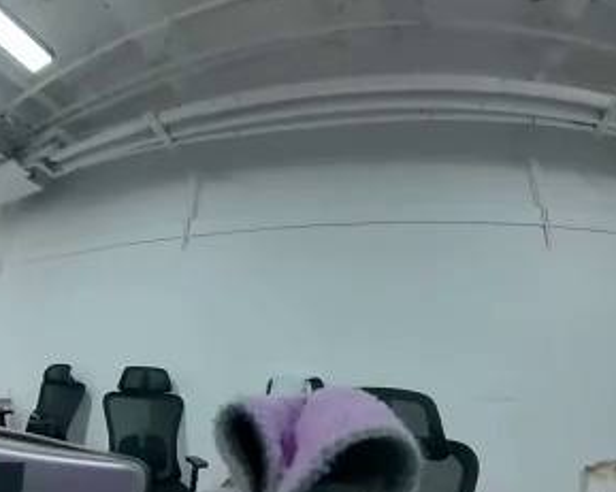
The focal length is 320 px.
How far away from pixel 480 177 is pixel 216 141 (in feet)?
6.59

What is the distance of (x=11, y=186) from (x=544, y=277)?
455.5 cm

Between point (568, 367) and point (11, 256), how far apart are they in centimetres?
494.2

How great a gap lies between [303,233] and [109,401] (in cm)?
167.0

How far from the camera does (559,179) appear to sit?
78.82 inches

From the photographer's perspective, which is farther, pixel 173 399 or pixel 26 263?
pixel 26 263

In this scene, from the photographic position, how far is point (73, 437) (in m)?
1.86

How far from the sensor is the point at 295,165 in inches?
95.13

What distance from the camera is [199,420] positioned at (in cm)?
178.1

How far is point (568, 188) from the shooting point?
196.6cm

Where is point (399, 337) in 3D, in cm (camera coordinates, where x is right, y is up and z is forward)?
(53.6, -51.1, 178.7)

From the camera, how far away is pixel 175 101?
257.2 cm

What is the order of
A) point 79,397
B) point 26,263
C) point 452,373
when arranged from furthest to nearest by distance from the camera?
point 26,263
point 79,397
point 452,373

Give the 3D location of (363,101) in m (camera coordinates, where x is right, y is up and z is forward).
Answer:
(0.328, 0.868, 1.939)

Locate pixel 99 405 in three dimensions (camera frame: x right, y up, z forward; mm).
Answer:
(-1571, -1123, 1923)

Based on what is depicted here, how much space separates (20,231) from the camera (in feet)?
9.49

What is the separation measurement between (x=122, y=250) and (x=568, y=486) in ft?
11.53

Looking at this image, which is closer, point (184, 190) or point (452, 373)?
point (452, 373)

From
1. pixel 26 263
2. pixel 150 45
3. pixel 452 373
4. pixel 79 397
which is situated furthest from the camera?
pixel 26 263

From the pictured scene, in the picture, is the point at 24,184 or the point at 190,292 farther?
the point at 24,184

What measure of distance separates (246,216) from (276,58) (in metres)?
1.24

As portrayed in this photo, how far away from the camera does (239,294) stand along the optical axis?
2075 mm

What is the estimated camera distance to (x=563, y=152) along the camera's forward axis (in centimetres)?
208.3
